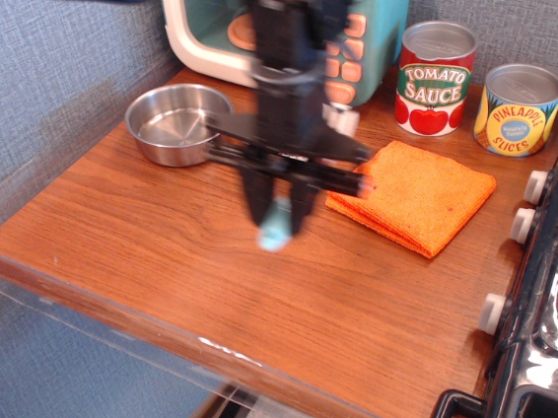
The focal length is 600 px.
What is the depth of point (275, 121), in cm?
32.6
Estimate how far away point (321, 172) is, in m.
0.344
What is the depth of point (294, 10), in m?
0.282
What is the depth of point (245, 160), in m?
0.352
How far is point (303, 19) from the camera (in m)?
0.281
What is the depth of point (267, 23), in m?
0.291
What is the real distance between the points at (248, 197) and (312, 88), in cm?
8.9
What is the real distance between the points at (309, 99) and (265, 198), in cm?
8.0
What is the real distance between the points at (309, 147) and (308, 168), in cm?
1.4
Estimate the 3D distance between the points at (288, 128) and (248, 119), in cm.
4.0
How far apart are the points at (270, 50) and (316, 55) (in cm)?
2.5
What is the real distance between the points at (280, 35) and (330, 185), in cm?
9.4
